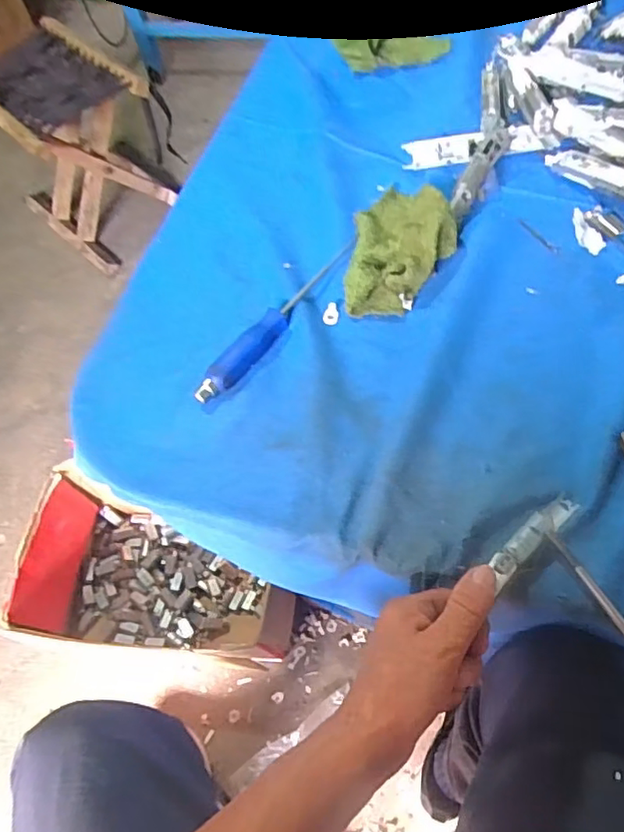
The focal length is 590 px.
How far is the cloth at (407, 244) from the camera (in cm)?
47.8
